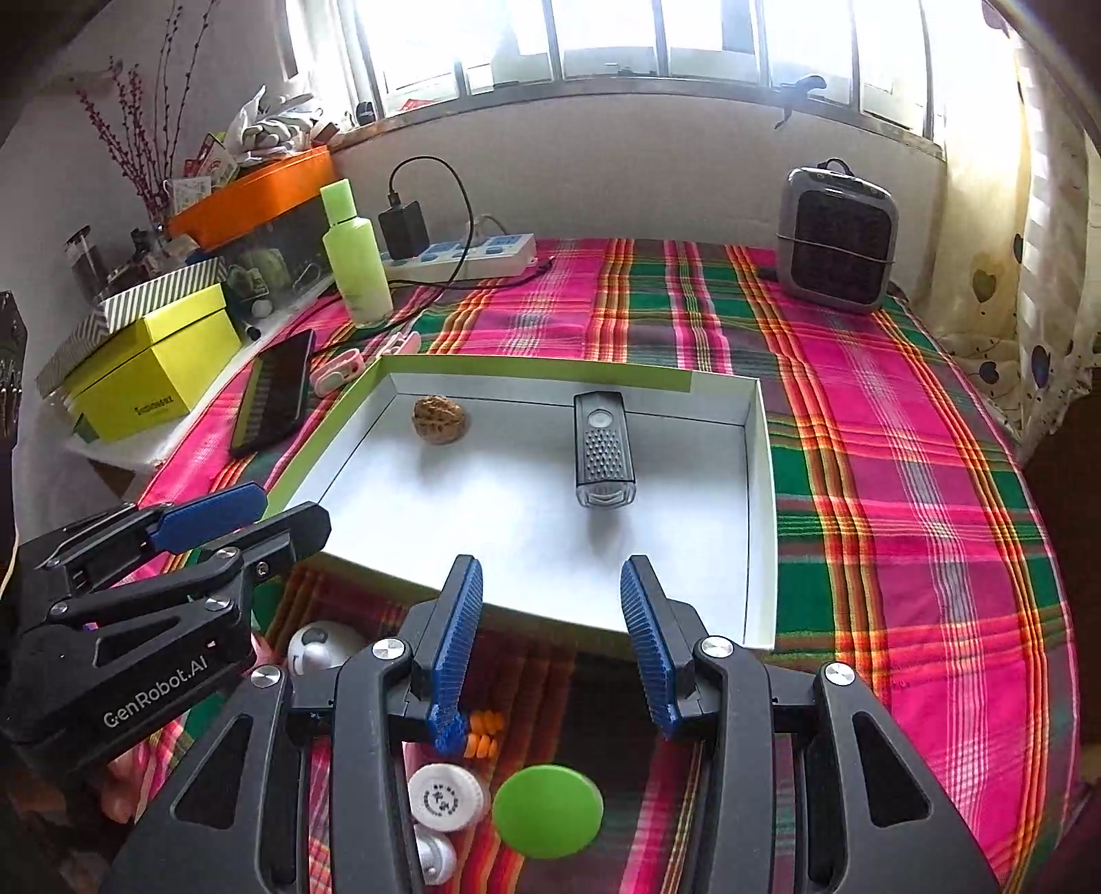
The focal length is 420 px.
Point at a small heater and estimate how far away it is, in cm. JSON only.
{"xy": [839, 221], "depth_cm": 25.9}
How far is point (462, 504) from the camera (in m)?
0.22
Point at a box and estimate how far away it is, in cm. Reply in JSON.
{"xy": [407, 504], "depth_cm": 22.2}
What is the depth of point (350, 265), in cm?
33.6
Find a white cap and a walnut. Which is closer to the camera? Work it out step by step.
White cap: pixel (449, 799), depth ~ 10.7 cm
Walnut: pixel (437, 417), depth ~ 23.1 cm
Compare the depths: 10.7 < 23.1
Closer to the camera: white cap
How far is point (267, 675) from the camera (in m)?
0.06
